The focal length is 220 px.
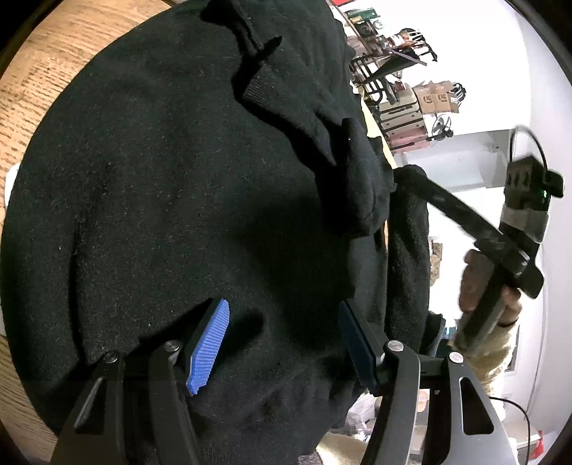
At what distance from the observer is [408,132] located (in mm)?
2372

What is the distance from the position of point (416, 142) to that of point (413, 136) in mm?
97

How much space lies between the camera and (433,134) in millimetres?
2157

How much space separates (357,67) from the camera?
5.115 ft

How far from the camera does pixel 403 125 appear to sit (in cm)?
232.0

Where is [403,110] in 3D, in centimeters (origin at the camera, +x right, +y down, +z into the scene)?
(150.3, -166.3, 209.3)

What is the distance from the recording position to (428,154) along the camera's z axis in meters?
3.435

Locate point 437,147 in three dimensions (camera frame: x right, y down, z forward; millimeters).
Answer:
(2992, -1862, 3229)

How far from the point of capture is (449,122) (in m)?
1.966

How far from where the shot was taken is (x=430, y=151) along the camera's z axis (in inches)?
132.19

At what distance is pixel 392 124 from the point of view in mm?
2360
